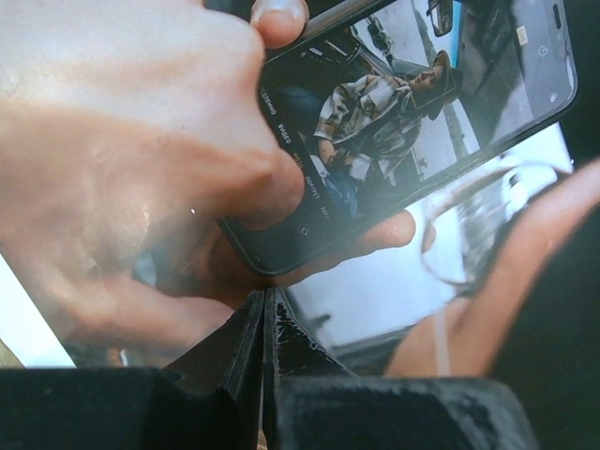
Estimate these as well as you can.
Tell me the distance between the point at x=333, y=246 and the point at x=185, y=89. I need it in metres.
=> Approximately 0.074 m.
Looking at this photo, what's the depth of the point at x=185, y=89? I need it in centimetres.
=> Approximately 12.9 cm.
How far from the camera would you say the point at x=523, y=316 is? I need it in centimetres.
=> Approximately 16.8 cm.
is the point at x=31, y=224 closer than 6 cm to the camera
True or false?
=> False.
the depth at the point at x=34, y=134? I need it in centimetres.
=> Approximately 12.6 cm.
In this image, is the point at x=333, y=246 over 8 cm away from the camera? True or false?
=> True.
